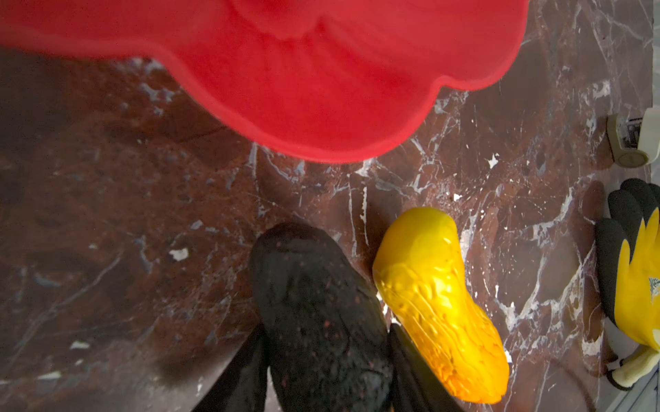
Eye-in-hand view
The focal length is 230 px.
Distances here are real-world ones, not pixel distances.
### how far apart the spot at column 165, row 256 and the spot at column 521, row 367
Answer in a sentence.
The spot at column 521, row 367 lies at a distance from the spot at column 165, row 256 of about 0.300 m.

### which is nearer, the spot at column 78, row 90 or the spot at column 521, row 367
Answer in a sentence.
From the camera's viewpoint, the closer of the spot at column 78, row 90 and the spot at column 521, row 367 is the spot at column 78, row 90.

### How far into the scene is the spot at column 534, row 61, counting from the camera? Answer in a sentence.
The camera is separated from the spot at column 534, row 61 by 0.206 m.

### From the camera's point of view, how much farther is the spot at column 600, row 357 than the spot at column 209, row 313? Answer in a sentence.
Compared with the spot at column 209, row 313, the spot at column 600, row 357 is farther from the lens by 0.194 m.

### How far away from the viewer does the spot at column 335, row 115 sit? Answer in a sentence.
From the look of it, the spot at column 335, row 115 is 0.081 m from the camera.

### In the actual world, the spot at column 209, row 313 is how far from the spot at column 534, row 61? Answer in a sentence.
The 3D distance between the spot at column 209, row 313 and the spot at column 534, row 61 comes to 0.305 m.

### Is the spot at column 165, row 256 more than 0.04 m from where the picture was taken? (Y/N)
Y.

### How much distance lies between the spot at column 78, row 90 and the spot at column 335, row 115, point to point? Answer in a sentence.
Going straight from the spot at column 78, row 90 to the spot at column 335, row 115 covers 0.091 m.

